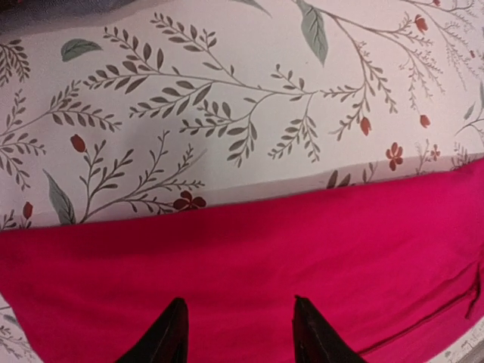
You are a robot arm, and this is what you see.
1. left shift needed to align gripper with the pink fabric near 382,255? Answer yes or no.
No.
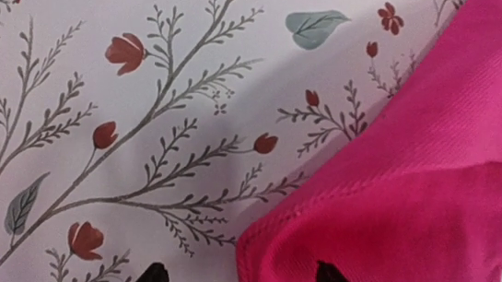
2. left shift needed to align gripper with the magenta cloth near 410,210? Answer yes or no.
No.
